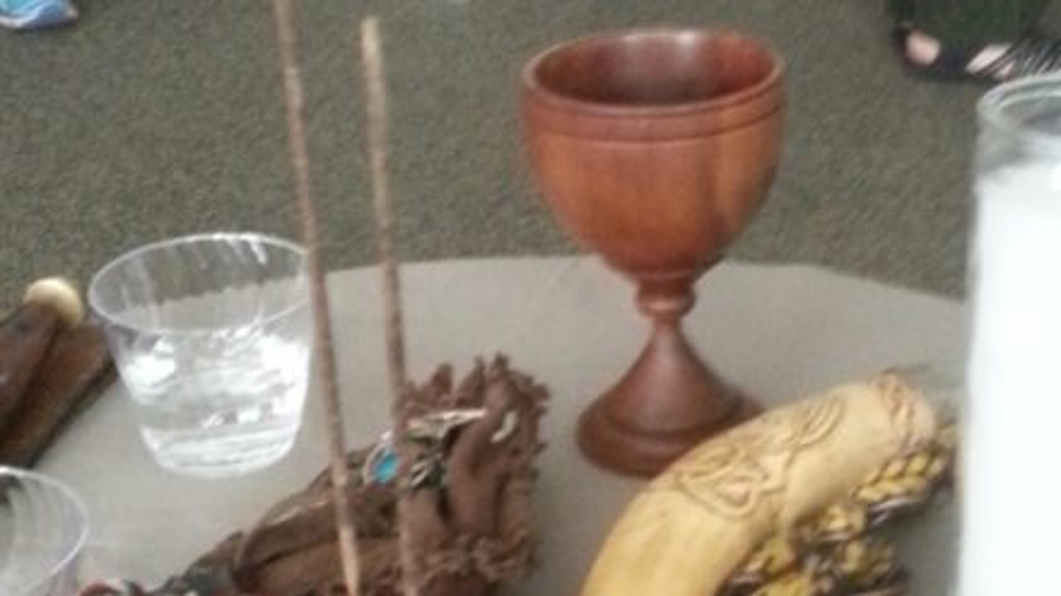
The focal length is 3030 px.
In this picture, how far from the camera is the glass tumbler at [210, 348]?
112.9 cm
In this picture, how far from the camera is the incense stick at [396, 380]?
80.2 cm
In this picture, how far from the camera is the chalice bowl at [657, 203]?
101.8 cm
